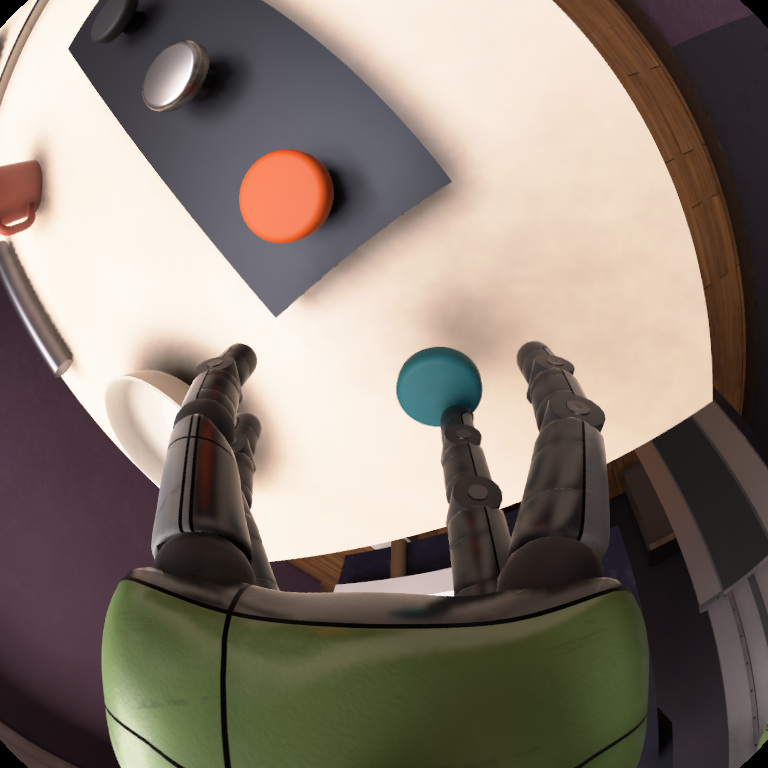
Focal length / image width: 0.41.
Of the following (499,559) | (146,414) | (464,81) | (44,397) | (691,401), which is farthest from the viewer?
(44,397)

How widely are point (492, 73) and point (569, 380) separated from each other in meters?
0.168

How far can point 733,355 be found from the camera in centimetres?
87.9

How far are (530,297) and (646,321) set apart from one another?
9.3cm

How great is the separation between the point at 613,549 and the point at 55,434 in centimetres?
300.5

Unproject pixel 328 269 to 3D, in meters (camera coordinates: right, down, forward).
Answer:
(-0.030, -0.061, 0.159)

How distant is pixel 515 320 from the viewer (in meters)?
0.182

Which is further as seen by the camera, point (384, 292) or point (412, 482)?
point (412, 482)

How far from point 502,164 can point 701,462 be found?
2.450 feet

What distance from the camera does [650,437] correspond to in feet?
0.685

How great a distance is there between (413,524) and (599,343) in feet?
0.821

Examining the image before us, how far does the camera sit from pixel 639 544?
3.777 ft

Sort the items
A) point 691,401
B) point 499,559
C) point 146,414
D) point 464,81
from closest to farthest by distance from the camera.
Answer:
point 499,559, point 464,81, point 691,401, point 146,414

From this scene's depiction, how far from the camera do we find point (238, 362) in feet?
0.379

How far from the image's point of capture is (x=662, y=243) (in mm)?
132

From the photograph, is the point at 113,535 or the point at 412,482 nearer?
the point at 412,482

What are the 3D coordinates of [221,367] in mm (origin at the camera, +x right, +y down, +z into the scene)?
(-59, -6, 103)

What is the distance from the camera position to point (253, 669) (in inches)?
0.80

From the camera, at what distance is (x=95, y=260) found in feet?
0.654

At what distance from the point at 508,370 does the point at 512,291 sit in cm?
5.5

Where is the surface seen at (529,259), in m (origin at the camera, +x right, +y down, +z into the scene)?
(0.085, -0.073, 0.161)

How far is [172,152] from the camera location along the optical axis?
0.126 metres
